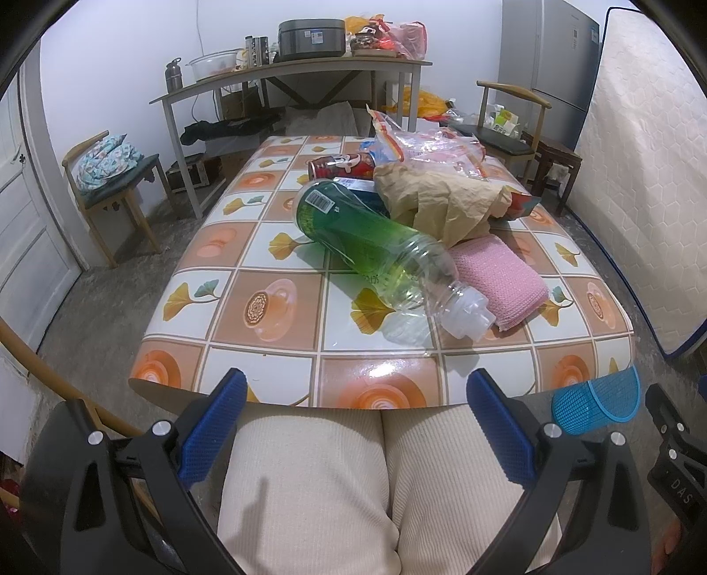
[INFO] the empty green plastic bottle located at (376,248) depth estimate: 21.1 centimeters
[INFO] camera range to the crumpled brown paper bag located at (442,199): 22.7 centimeters
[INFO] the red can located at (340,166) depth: 33.9 centimeters
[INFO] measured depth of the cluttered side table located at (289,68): 74.5 centimeters
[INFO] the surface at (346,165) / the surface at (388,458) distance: 34.8 centimeters
